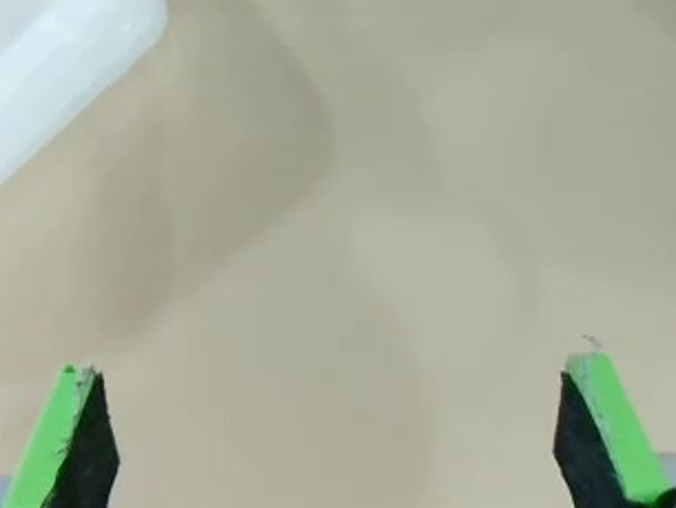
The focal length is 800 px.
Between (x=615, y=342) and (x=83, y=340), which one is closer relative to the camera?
(x=615, y=342)

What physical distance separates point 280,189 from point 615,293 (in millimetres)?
167

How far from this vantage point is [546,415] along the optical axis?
368 millimetres

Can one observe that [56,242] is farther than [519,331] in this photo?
Yes

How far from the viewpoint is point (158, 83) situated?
387 mm

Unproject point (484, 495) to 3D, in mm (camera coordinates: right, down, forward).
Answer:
(70, 117, 371)

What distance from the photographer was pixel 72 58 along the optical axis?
31.4cm

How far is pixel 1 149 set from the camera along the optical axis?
0.342 meters

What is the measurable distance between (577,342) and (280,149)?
0.168 m

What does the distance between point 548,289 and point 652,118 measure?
0.315ft

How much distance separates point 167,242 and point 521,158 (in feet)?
0.575

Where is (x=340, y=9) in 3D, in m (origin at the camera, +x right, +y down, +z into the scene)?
(0.001, -0.118, 0.377)

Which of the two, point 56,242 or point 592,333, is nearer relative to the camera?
point 592,333

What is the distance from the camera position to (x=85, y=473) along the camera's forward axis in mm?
125

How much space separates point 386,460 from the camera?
1.234 feet

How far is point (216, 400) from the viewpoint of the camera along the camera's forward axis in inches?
15.15

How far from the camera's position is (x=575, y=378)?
13.2cm

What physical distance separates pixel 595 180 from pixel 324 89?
136 millimetres

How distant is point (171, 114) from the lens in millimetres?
387

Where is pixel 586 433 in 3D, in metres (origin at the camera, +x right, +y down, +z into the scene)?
(0.040, 0.030, 0.125)

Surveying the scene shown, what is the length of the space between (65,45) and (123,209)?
11.4 cm
